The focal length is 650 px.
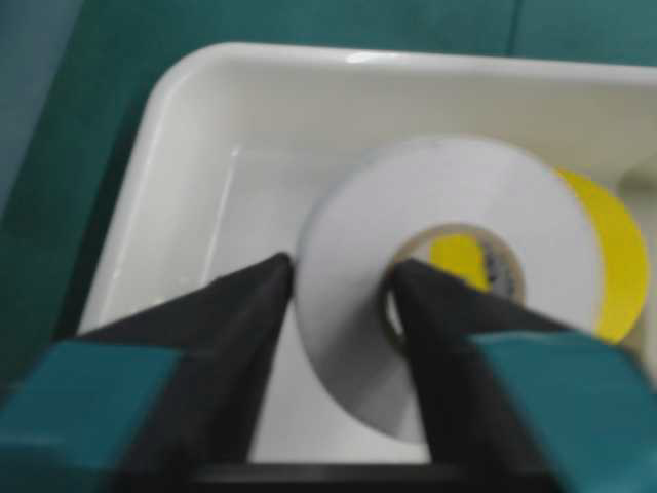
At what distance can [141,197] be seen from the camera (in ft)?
0.737

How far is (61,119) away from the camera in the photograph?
0.978 feet

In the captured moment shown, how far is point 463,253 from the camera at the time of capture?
0.758 feet

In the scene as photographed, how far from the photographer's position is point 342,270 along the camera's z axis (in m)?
0.140

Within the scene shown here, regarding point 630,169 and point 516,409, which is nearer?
point 516,409

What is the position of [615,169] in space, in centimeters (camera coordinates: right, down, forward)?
(11.4, -2.8, 25.0)

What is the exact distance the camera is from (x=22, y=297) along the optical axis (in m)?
0.270

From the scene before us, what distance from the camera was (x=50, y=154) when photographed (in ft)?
0.958

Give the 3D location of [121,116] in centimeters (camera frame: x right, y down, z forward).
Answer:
(-8.8, -5.7, 29.4)

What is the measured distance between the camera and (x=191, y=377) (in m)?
0.088

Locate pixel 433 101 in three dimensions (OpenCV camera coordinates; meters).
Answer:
(0.043, -0.052, 0.239)

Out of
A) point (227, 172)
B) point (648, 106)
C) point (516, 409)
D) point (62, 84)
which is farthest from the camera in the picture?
point (62, 84)

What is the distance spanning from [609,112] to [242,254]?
0.478ft

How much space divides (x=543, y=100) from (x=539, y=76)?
0.011 m

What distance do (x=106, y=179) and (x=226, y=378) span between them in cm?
20.8

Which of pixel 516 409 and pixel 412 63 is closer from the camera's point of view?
pixel 516 409

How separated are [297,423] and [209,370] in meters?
0.157

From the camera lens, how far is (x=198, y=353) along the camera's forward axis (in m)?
0.093

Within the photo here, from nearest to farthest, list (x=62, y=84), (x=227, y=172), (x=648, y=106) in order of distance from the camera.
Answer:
(x=648, y=106), (x=227, y=172), (x=62, y=84)

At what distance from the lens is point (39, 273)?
10.75 inches

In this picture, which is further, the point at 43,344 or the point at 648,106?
the point at 43,344

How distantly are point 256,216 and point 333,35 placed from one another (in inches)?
3.62

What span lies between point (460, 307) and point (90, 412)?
63 mm
